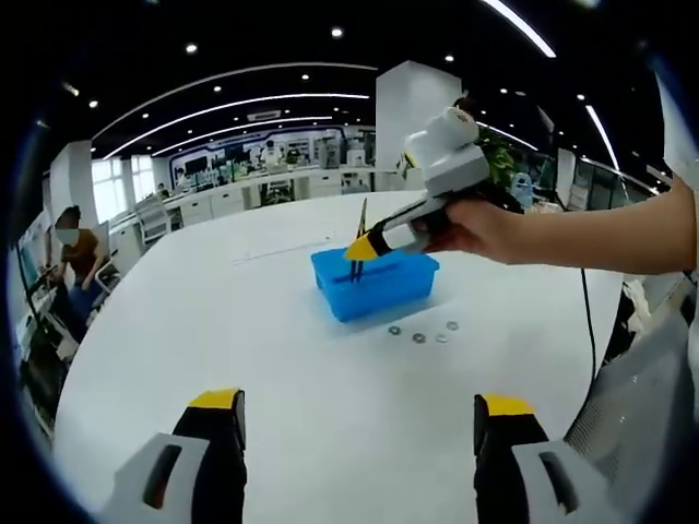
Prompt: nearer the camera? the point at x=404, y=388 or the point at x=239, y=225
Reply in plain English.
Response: The point at x=404, y=388 is closer to the camera.

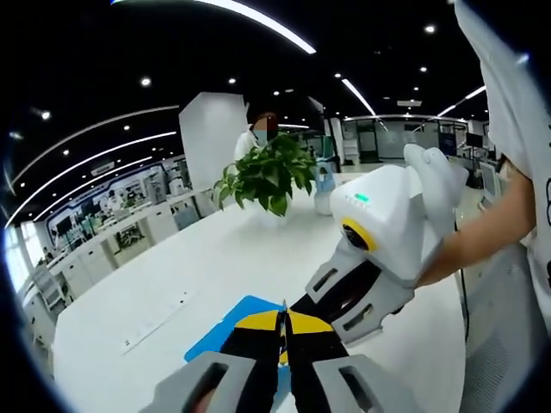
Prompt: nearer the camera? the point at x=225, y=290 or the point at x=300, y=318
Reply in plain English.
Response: The point at x=300, y=318 is closer to the camera.

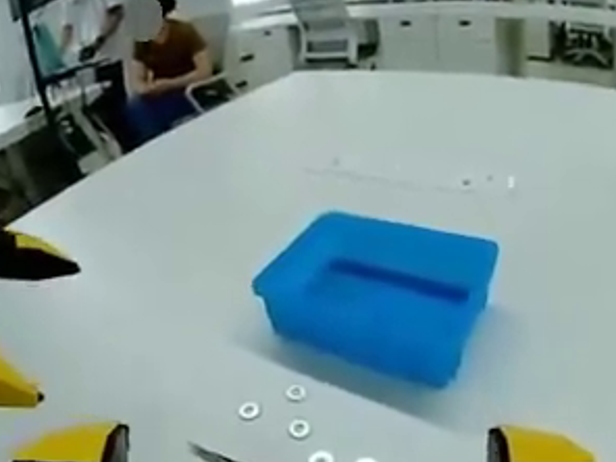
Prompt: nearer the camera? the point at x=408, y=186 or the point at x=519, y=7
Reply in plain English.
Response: The point at x=408, y=186 is closer to the camera.

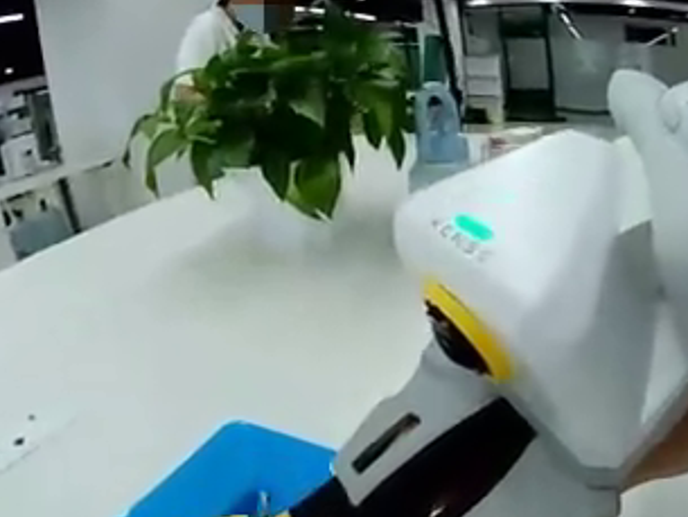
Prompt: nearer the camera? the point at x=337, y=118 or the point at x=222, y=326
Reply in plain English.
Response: The point at x=222, y=326 is closer to the camera.

